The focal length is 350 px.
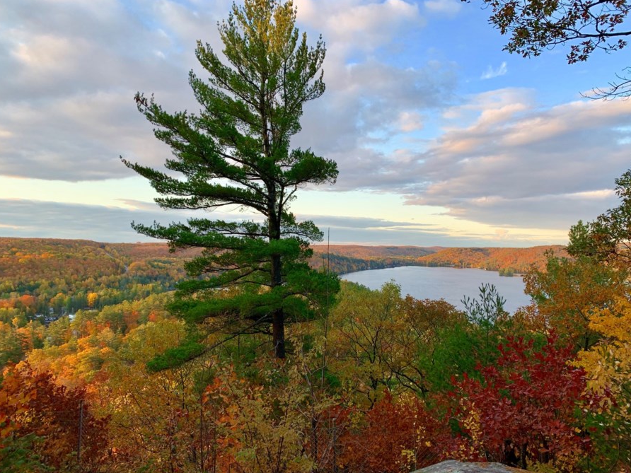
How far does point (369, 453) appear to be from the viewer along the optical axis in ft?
22.7

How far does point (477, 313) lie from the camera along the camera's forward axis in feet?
36.9

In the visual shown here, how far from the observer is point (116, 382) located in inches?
581

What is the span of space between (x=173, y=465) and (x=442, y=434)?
4.93 m

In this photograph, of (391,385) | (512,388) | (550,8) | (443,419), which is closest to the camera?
(550,8)

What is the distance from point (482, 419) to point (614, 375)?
203 cm

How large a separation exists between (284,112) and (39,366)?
5460cm

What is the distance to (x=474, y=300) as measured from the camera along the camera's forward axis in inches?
441

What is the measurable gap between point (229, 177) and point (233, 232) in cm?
194

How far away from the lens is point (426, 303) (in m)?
18.2

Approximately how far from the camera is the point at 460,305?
54.9 metres

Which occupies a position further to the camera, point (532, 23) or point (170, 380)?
point (170, 380)

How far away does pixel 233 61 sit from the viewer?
12709 mm

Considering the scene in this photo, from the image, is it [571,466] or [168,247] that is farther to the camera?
[168,247]

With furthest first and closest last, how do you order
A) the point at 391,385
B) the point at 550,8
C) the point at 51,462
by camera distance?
1. the point at 391,385
2. the point at 51,462
3. the point at 550,8

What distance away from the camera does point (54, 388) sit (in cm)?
1255

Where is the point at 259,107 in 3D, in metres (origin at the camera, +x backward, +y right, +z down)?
(-12.90, -2.04, -4.77)

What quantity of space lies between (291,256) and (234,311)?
2681 mm

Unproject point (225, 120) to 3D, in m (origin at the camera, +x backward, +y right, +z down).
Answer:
(-12.10, -3.11, -4.00)

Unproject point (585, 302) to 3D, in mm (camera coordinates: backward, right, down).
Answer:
(-15174, 12116, 2956)

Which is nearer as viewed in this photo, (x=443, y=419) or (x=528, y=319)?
(x=443, y=419)

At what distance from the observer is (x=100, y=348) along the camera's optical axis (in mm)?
49212

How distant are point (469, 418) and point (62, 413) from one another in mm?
12342
